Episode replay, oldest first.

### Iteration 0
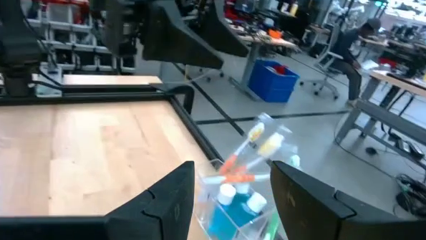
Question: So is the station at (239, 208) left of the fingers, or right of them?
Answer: Horizontally, the station at (239, 208) is offset from the gripper to the right.

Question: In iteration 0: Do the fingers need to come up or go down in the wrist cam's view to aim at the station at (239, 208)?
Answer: For the jaws to point directly at the station at (239, 208), the camera frame direction is down.


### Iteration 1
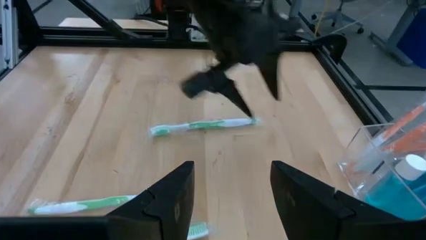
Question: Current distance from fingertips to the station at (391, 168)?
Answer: The station at (391, 168) sits 257 millimeters from the gripper's fingertips.

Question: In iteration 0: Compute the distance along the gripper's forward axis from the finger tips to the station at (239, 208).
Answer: The approach-axis offset between the TCP and the station at (239, 208) is 180 millimeters.

